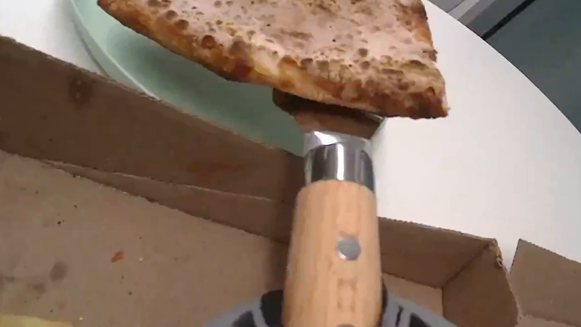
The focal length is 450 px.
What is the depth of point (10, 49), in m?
0.119
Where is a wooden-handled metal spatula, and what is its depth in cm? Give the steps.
Location: (331, 297)
Edges: (282, 321), (379, 324)
Size in pixels = √((379 − 282)² + (324 − 321)²) = 97 px
Actual size ≈ 2.0 cm
Depth = focal length × actual size ÷ size in pixels = 450 × 2.0 ÷ 97 = 9.3 cm
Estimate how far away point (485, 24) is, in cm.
104.6
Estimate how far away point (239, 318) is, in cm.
9.2
